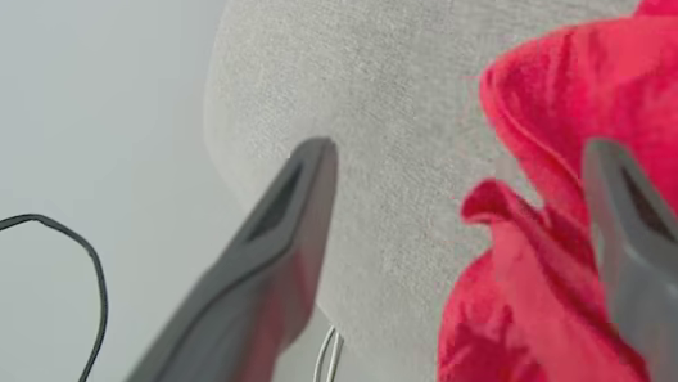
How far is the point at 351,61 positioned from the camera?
30.3cm

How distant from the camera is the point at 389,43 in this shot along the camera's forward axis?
0.900 ft

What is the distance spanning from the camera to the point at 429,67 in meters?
0.246

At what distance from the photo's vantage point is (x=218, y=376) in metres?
0.073

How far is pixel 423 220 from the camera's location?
0.788 feet

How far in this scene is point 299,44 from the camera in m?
0.358

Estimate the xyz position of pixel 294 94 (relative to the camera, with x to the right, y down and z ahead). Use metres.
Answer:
(-0.024, -0.054, 0.351)

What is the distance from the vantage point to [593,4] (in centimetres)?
17.8

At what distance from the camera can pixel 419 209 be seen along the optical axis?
242 mm

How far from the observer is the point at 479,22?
0.224m
